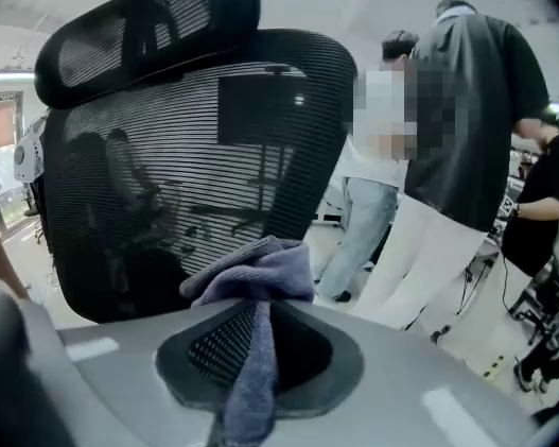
Query: Report the depth value at the grey-purple cloth at <255, 273>.
Result: 99 mm
Query: Can you tell me whether the point at <272, 286> or the point at <213, 324> is closer to the camera?
Result: The point at <213, 324>
Query: Please report the distance between the lens and the point at <215, 292>.
Result: 98 mm
